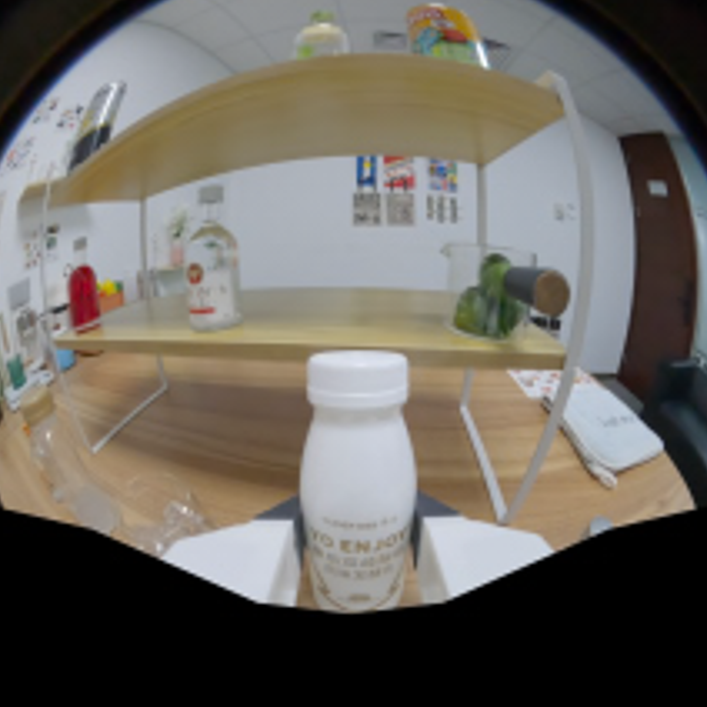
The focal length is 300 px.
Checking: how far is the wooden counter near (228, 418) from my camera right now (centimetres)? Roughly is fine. 36 cm
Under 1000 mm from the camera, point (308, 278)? no
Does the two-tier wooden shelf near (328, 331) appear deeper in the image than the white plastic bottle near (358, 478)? yes
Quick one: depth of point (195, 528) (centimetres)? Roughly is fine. 13 cm
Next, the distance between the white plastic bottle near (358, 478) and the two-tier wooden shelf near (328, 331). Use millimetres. 103 mm
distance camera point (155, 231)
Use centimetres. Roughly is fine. 114 cm
